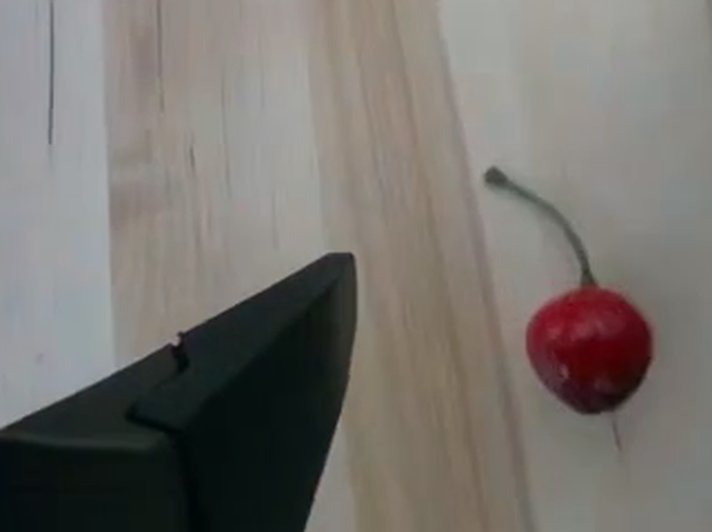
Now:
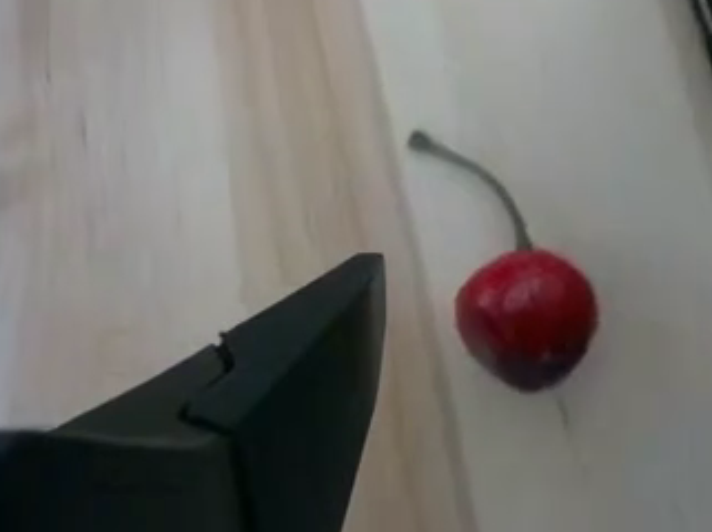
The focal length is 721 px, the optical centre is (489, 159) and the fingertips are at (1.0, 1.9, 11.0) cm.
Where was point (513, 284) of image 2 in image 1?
[578, 317]
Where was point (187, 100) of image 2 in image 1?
[284, 128]
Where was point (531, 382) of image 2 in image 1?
[591, 406]
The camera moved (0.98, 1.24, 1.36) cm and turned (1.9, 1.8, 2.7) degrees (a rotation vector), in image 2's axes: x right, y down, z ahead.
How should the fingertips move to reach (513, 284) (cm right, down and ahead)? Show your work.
Match in image 1: (578, 317)
Lens distortion: small
Corrected for the turn = (578, 317) rotated by (-1.9, -1.8, -2.7) degrees = (564, 338)
Disparity in y = 338 - 284 = 54 px
Pixels from centre = 338 - 159 = 179 px
Depth = (focal length × move down - pixels from centre × move ahead) / disparity = (721 × 1.24 - 179 × 1.36) / 54 = (894.04 - 243.44) / 54 = 650.6 / 54 = 12.0 cm
Right of the camera = (x - centre x) × depth / focal length = (513 - 489) × 12.0 / 721 = 0.4 cm
Down from the camera = (y - centre y) × depth / focal length = (284 - 159) × 12.0 / 721 = 2.1 cm
Offset = (right, down, depth) - fingertips = (0.4, 2.1, 12.0) - (1.0, 1.9, 11.0) = (-0.6, 0.2, 1.0) cm
If I closed now, would that point be between the fingertips? maybe
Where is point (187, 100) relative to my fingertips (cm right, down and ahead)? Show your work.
Match in image 1: (284, 128)
Lens distortion: small
Corrected for the turn = (284, 128) rotated by (-1.9, -1.8, -2.7) degrees = (259, 162)
Disparity in x = 259 - 187 = 72 px
Pixels from centre = 259 - 489 = -230 px
Depth = (focal length × move right - pixels from centre × move ahead) / disparity = (721 × 0.98 - (-230) × 1.36) / 72 = (706.58 - (-312.8)) / 72 = 1019.38 / 72 = 14.2 cm
Right of the camera = (x - centre x) × depth / focal length = (187 - 489) × 14.2 / 721 = -5.9 cm
Down from the camera = (y - centre y) × depth / focal length = (100 - 159) × 14.2 / 721 = -1.2 cm
Offset = (right, down, depth) - fingertips = (-5.9, -1.2, 14.2) - (1.0, 1.9, 11.0) = (-6.9, -3.1, 3.2) cm
If I closed now, would that point be between the fingertips? no
